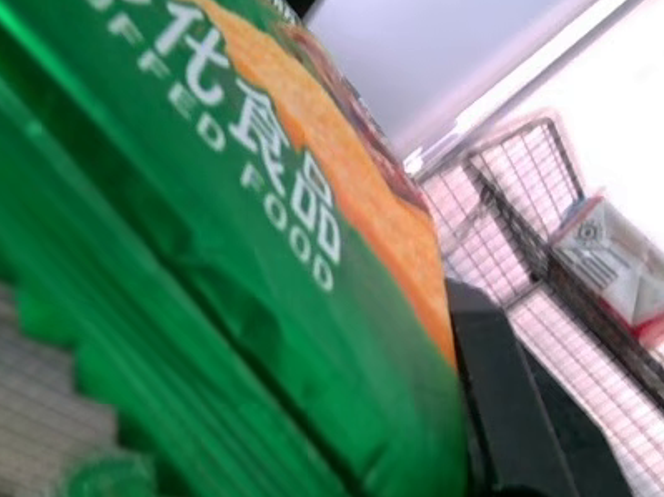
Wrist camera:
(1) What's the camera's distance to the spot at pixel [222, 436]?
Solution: 5.3 cm
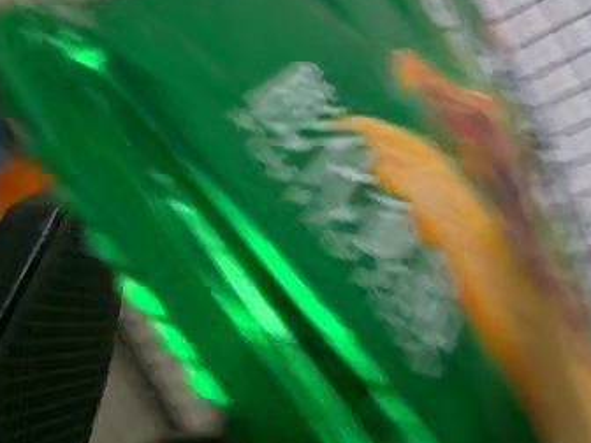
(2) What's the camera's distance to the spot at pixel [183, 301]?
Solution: 6.6 cm
